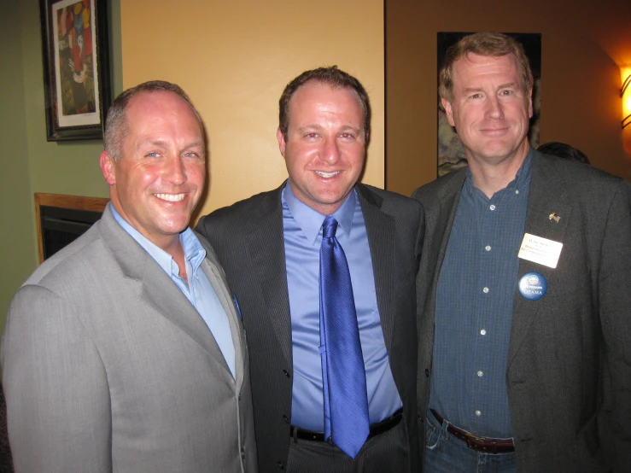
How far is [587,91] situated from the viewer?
5.13 m

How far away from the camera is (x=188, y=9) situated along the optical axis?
226 centimetres

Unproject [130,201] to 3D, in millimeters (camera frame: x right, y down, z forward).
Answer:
(-591, -110, 1352)

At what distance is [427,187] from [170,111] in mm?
1315

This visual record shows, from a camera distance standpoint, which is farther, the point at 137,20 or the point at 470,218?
the point at 137,20

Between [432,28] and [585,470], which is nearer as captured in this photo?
[585,470]

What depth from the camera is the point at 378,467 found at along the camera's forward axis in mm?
1635

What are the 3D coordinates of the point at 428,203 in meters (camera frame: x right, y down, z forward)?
(0.54, -0.16, 2.05)

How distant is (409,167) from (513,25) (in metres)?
2.06

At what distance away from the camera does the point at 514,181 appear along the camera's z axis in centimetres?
178

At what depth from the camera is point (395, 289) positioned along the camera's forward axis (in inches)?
70.1

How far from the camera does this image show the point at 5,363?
1019 mm

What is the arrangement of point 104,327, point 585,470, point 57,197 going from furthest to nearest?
point 57,197, point 585,470, point 104,327

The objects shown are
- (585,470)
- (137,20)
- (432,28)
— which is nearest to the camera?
(585,470)

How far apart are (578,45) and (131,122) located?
5.63 m

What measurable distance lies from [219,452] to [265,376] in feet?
1.26

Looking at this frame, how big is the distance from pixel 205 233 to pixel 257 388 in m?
0.69

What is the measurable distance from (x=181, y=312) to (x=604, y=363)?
5.29 feet

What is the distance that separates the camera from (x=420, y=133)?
16.0ft

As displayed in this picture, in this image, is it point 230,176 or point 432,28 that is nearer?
point 230,176

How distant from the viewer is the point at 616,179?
1.62 m

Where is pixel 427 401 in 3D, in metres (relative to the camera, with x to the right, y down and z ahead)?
(0.48, 0.71, 1.82)

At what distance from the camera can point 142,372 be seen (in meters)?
1.13
